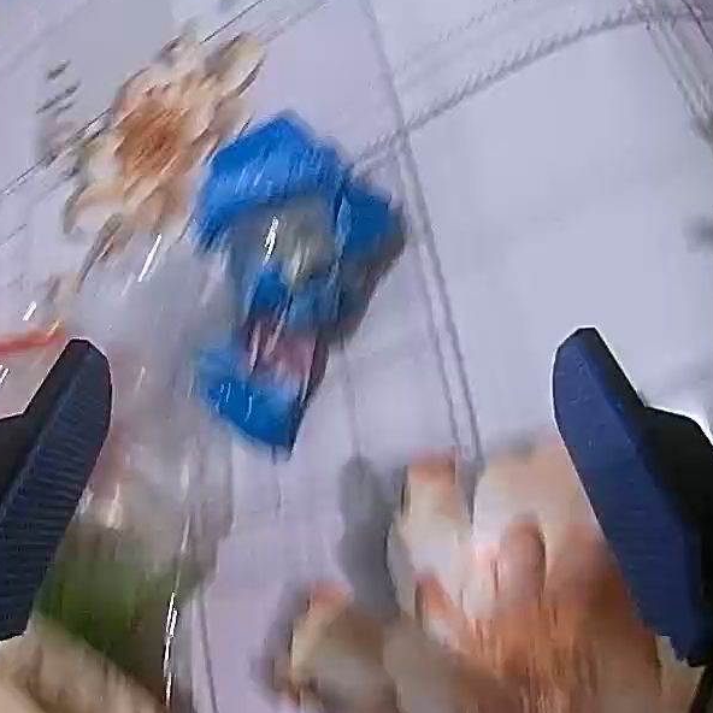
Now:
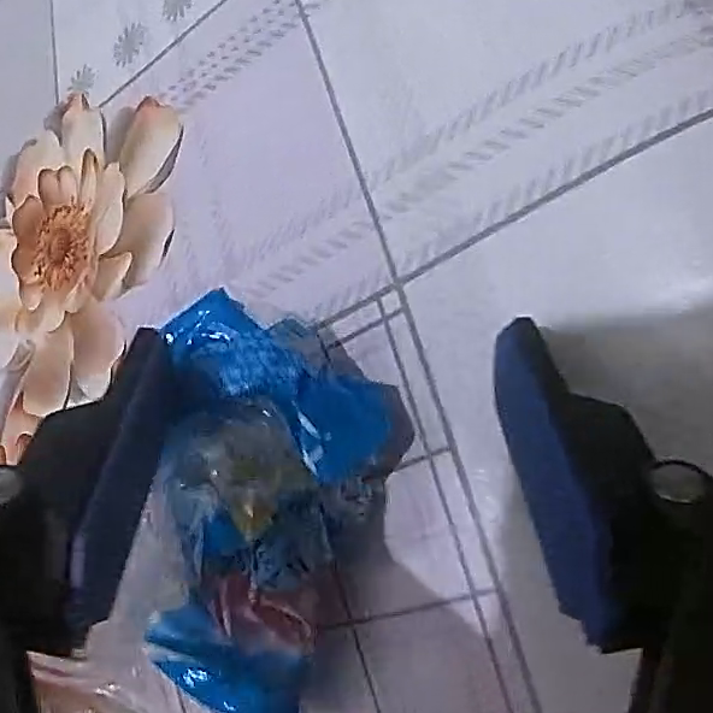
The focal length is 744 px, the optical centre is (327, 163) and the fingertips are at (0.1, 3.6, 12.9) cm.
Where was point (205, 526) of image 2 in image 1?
[258, 280]
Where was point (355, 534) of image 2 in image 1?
[355, 304]
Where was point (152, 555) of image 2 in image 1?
[207, 308]
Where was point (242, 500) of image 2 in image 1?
[291, 258]
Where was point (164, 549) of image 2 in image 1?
[220, 300]
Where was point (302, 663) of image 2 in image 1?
[301, 392]
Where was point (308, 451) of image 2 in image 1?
[341, 228]
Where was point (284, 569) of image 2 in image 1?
[306, 317]
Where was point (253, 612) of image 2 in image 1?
[274, 347]
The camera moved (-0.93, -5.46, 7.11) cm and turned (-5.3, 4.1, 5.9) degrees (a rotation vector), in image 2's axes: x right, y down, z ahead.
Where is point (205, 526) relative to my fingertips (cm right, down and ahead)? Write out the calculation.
Match in image 1: (258, 280)
Lens distortion: too large to triangulate
Depth ~ 12.1 cm
Right of the camera ~ -2.2 cm
Down from the camera ~ 6.5 cm
Offset = (right, down, depth) - fingertips = (-2.2, 6.5, 12.1) - (0.1, 3.6, 12.9) = (-2.3, 2.9, -0.8) cm
Between the fingers? no
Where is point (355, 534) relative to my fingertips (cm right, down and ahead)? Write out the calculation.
Match in image 1: (355, 304)
Lens distortion: too large to triangulate
Depth ~ 13.7 cm
Right of the camera ~ 0.6 cm
Down from the camera ~ 7.5 cm
Offset = (right, down, depth) - fingertips = (0.6, 7.5, 13.7) - (0.1, 3.6, 12.9) = (0.5, 3.9, 0.8) cm
Between the fingers? no
